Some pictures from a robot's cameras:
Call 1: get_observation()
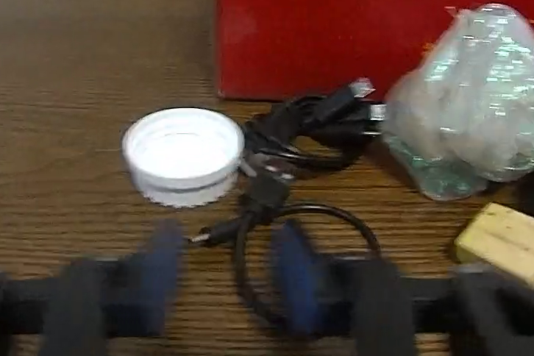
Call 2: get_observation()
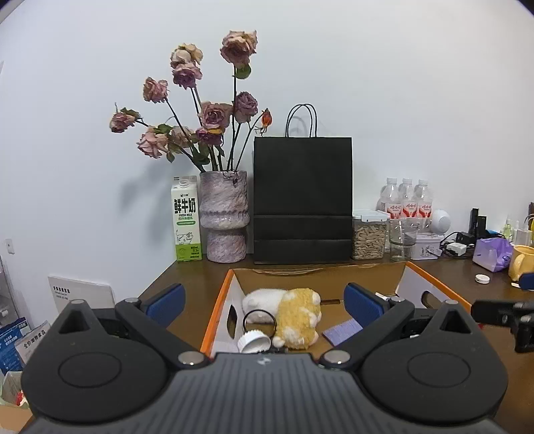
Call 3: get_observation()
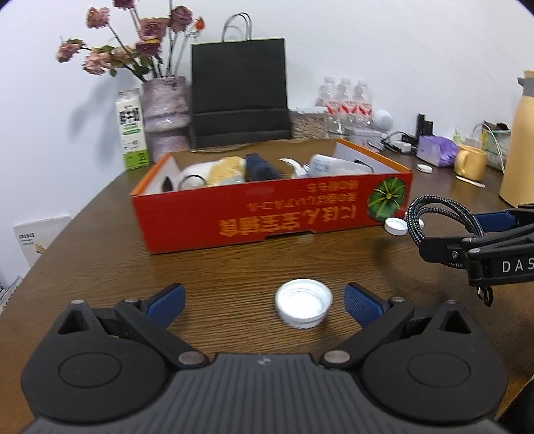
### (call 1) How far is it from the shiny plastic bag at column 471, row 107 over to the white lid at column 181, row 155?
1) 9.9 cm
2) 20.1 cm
1

